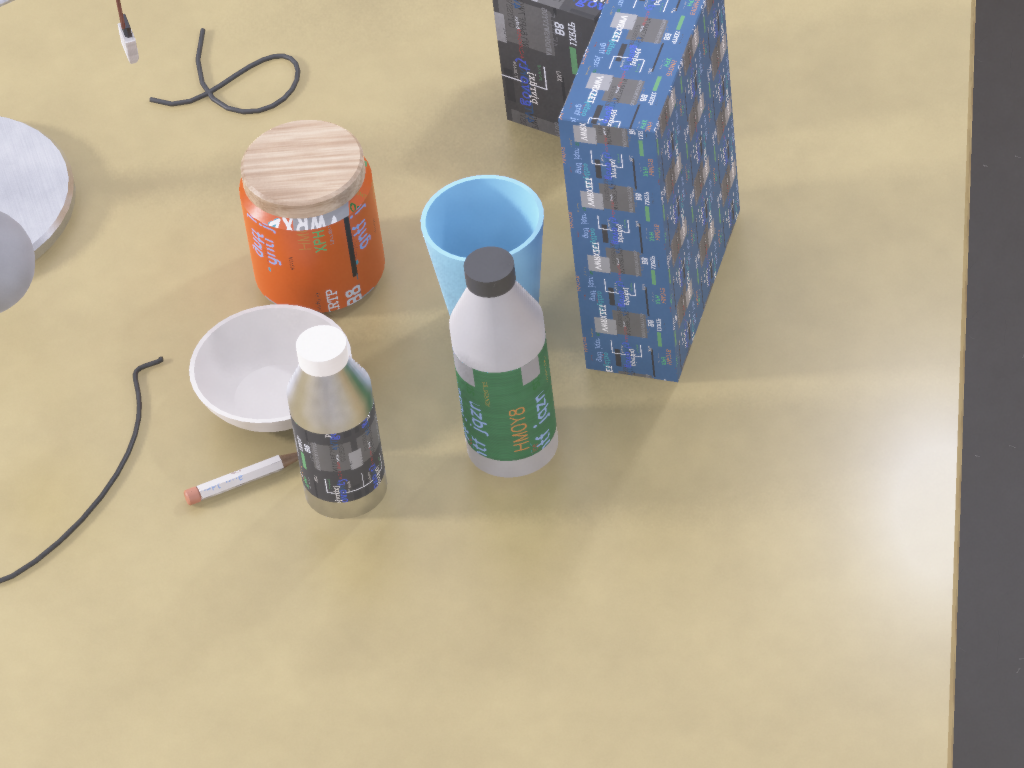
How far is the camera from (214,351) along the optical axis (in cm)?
288.9

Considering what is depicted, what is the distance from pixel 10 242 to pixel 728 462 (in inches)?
18.01

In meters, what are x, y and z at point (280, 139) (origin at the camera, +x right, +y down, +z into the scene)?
(-0.146, -0.154, 2.904)

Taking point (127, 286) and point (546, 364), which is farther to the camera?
point (127, 286)

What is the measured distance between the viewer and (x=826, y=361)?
2868 mm

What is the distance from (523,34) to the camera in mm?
2974

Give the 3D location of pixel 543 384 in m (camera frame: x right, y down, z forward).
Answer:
(0.019, 0.000, 2.786)

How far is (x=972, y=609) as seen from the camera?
392.9 cm

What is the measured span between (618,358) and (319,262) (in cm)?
19.9

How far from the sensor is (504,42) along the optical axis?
2990 mm

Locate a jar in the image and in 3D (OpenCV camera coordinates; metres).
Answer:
(311, 216), at (-0.125, -0.104, 2.871)

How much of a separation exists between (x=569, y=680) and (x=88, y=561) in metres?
0.315

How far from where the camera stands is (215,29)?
3131mm

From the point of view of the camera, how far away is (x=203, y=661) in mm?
2745

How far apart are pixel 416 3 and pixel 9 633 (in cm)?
59.2

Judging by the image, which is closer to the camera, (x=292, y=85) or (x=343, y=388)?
(x=343, y=388)

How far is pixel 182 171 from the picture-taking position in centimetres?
303.8

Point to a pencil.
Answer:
(239,478)
